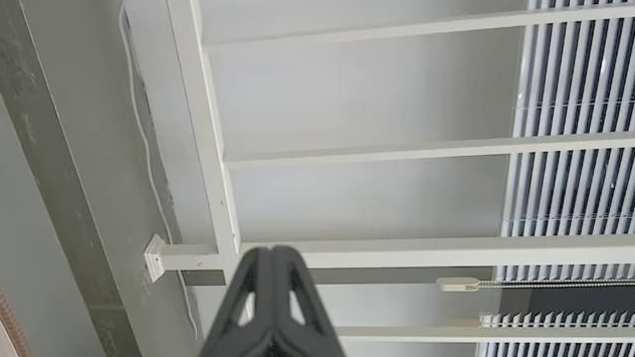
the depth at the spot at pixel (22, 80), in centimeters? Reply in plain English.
Seen from the camera, the spot at pixel (22, 80) lies at a depth of 64.6 cm.
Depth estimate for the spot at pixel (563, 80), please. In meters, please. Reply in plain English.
In this image, the depth of the spot at pixel (563, 80) is roughly 0.809 m.
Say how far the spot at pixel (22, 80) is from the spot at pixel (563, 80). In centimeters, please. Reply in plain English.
The straight-line distance between the spot at pixel (22, 80) and the spot at pixel (563, 80) is 78.7 cm.
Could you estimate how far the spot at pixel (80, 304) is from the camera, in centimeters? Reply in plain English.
In this image, the depth of the spot at pixel (80, 304) is roughly 80.7 cm.
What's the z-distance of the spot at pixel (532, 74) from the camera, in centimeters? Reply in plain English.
The spot at pixel (532, 74) sits 81.7 cm from the camera.
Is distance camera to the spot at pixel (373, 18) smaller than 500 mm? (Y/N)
N
